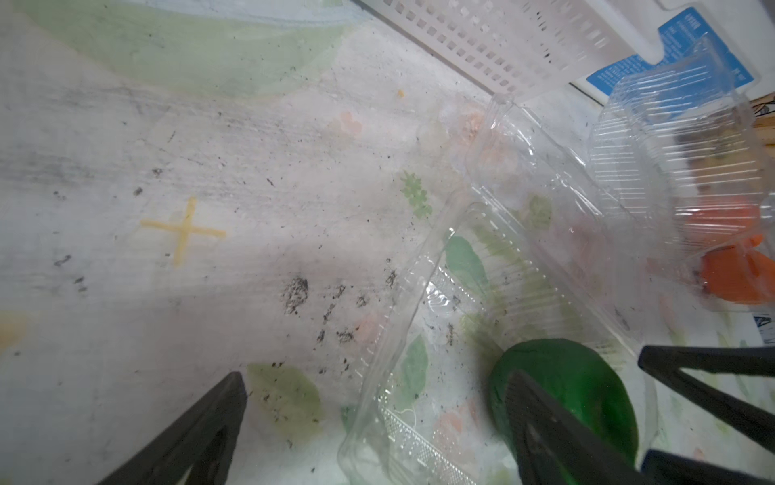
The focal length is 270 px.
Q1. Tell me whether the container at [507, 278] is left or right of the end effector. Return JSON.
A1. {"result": "right"}

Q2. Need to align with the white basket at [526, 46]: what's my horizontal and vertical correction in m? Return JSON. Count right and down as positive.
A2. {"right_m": 0.116, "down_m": -0.115}

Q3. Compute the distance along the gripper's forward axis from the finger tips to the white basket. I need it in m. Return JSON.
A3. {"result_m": 0.191}

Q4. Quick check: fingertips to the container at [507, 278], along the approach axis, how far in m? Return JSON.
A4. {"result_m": 0.113}

